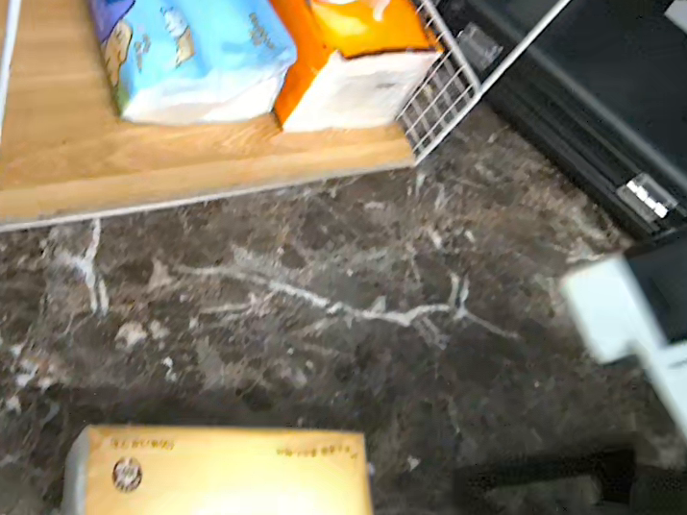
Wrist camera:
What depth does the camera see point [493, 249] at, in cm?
approx. 48.2 cm
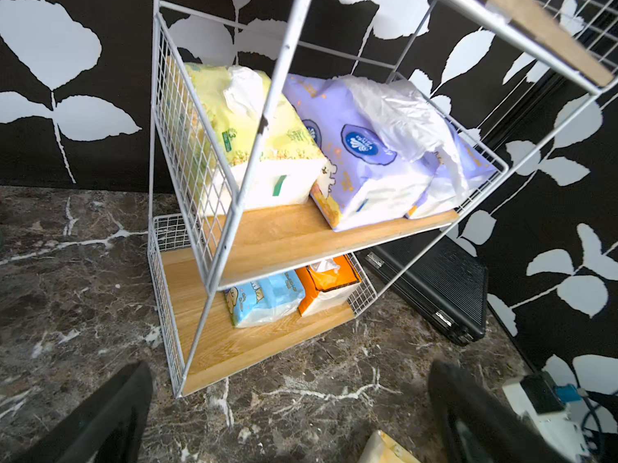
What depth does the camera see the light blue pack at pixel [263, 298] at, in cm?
approx. 38.1 cm
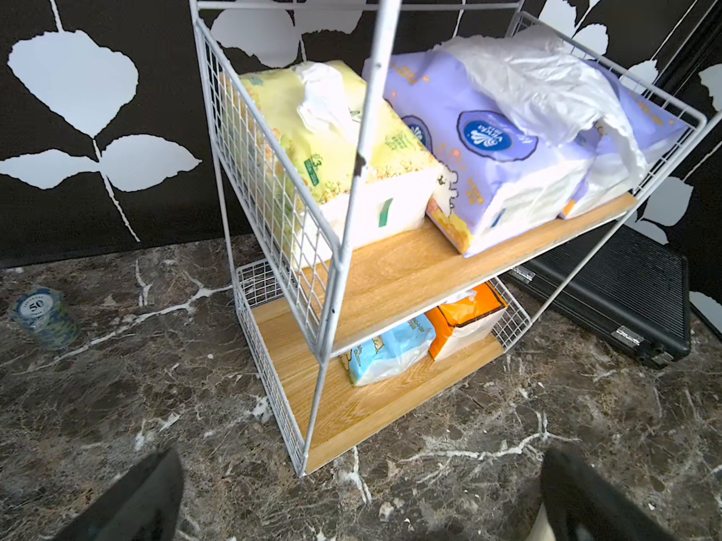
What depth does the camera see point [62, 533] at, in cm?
approx. 6.2 cm
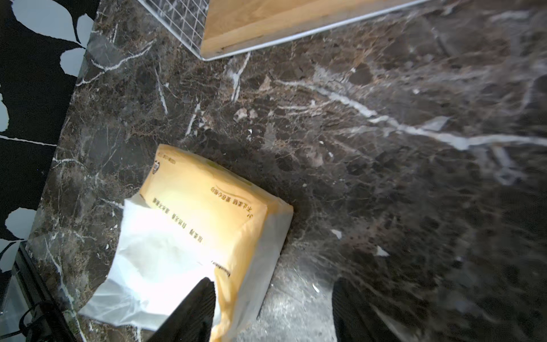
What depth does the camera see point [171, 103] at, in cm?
approx. 25.1 cm
